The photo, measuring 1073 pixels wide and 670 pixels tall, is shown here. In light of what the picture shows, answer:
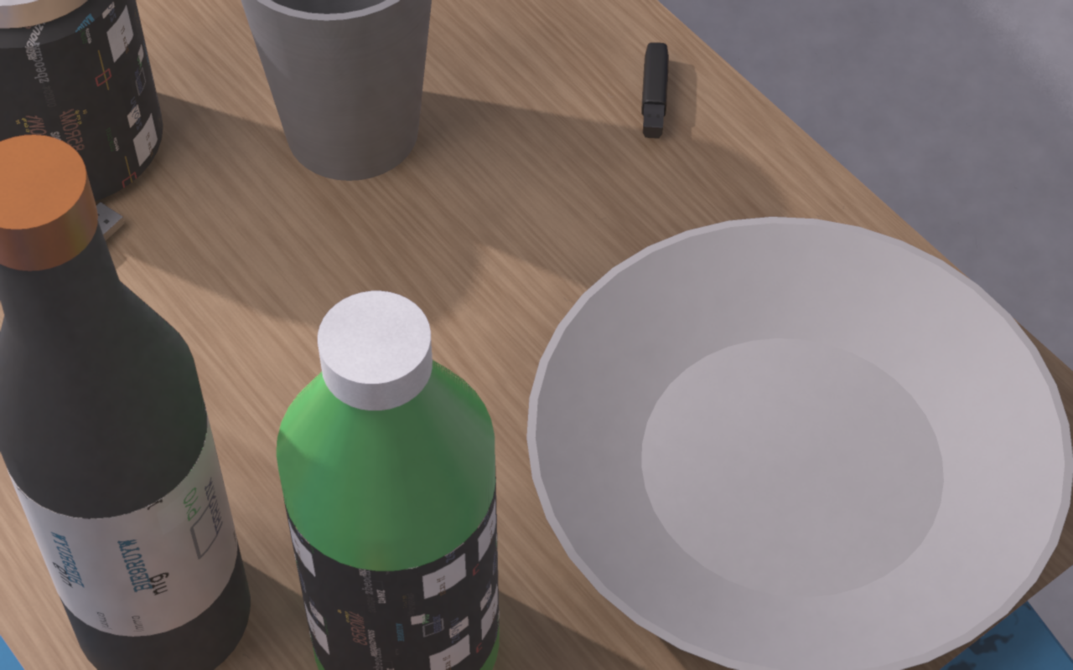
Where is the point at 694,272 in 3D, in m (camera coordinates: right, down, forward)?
(0.059, -0.023, 0.749)

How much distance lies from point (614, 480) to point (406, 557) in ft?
0.497

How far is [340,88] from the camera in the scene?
2.432 ft

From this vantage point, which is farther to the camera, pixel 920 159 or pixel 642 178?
pixel 920 159

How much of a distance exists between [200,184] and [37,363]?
0.267 m

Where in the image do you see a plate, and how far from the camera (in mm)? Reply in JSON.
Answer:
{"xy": [800, 447], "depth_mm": 722}

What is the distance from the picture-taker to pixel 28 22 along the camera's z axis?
70.2cm

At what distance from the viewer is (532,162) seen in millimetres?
802

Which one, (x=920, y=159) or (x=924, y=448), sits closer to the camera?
(x=924, y=448)

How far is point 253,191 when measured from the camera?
79.3cm

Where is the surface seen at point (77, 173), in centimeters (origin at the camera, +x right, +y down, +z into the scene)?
(-11.4, -4.0, 50.0)

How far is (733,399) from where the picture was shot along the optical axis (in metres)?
0.734

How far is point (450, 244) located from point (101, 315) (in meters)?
0.263

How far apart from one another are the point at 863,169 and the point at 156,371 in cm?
145.7

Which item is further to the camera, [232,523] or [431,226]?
[431,226]

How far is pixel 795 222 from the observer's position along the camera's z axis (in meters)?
0.754

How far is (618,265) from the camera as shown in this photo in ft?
2.434

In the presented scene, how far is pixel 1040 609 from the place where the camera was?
65.85 inches
